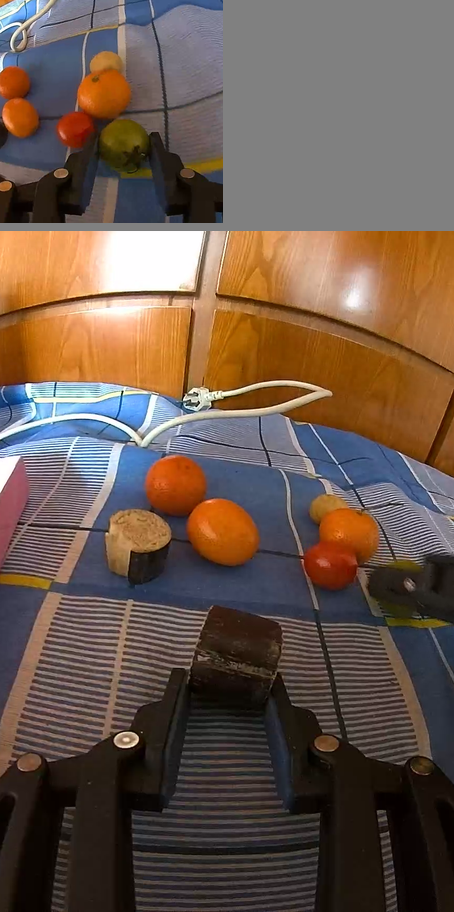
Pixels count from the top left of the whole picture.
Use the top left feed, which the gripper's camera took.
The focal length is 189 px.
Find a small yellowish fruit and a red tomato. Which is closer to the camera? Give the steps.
Small yellowish fruit: pixel (105, 62), depth: about 15.9 cm
Red tomato: pixel (75, 129), depth: about 13.1 cm
Compare the depths: 13.1 < 15.9
Closer: red tomato
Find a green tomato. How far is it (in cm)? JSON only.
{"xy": [124, 144], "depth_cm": 10.4}
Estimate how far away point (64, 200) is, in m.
0.064
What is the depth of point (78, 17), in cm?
24.9
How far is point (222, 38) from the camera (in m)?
0.156
